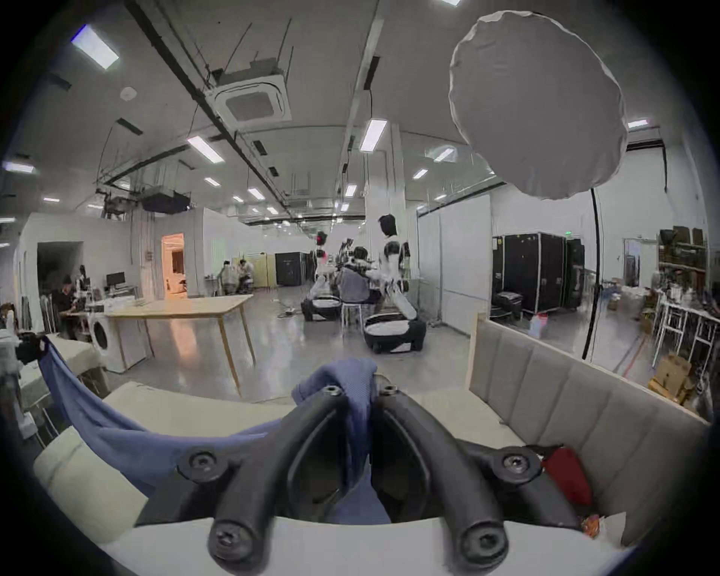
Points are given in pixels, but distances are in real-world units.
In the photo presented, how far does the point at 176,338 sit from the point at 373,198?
18.419 feet

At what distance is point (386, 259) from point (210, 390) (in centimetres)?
222.7

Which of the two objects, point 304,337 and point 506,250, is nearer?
point 304,337

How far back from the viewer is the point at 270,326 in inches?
133.19

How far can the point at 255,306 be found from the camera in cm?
488.7

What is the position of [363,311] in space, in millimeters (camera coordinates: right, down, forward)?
(55, 341, 3095)

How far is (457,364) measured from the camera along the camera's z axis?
1.945 meters

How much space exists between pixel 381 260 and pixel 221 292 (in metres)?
5.842

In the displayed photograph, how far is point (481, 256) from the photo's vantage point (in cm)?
221.1

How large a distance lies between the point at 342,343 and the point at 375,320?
1.772ft

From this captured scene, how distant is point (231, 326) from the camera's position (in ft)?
11.255

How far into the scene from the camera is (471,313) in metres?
2.443

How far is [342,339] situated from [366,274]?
1.100 m

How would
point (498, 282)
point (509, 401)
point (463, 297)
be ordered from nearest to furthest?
point (509, 401), point (463, 297), point (498, 282)

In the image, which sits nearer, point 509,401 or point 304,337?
point 509,401

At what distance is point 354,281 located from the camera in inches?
110.39

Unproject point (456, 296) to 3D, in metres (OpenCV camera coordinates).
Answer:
(1.324, 0.114, 2.721)

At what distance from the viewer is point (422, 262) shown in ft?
11.898

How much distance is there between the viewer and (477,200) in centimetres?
213.1

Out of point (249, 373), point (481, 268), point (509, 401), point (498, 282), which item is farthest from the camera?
point (498, 282)

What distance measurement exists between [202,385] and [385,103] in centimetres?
649.1

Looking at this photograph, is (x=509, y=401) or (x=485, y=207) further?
(x=485, y=207)

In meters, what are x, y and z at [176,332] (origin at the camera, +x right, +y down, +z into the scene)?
(-3.481, 0.827, 3.004)
